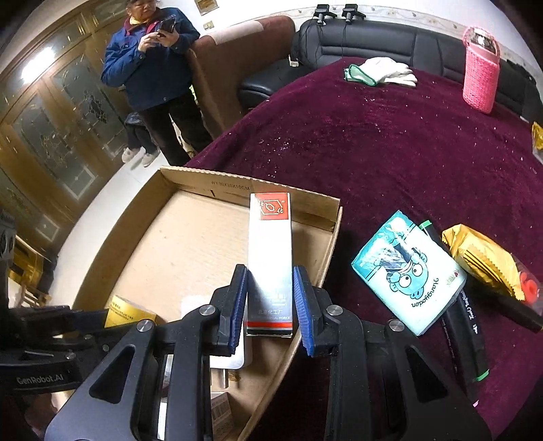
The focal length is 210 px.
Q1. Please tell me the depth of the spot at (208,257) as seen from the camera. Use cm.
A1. 17.7

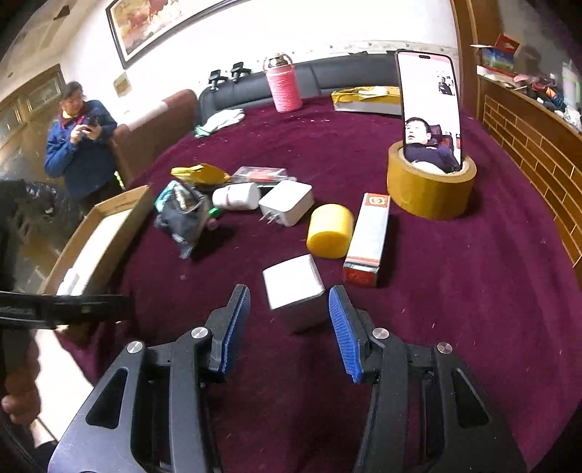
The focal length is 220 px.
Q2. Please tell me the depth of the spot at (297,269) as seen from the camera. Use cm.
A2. 14.9

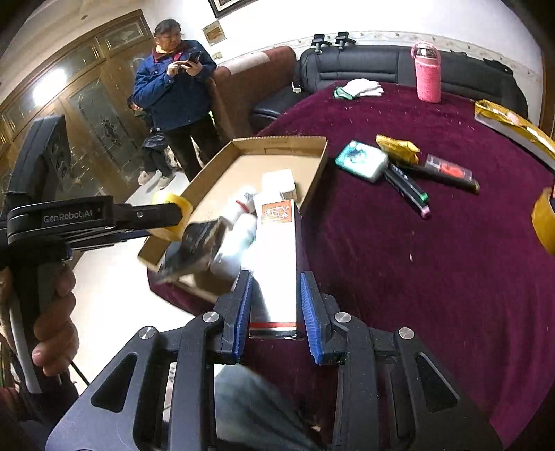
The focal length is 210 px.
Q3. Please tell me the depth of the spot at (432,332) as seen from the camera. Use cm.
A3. 14.6

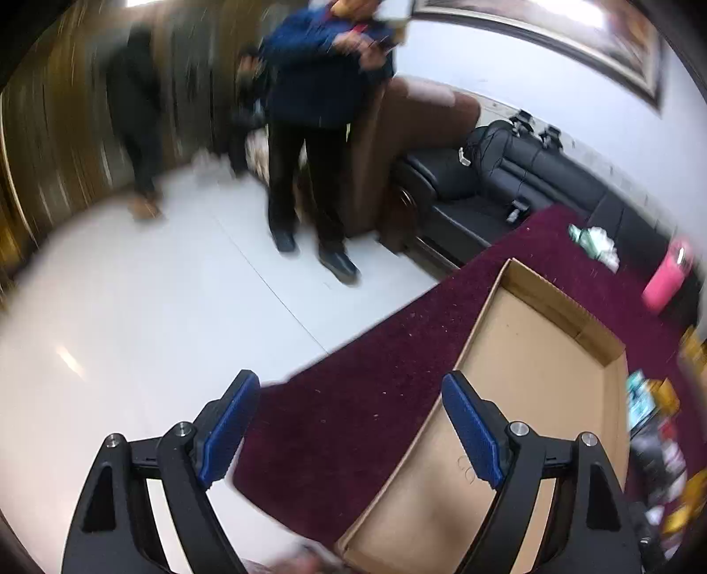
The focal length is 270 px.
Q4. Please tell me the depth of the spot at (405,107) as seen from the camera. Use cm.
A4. 96.5

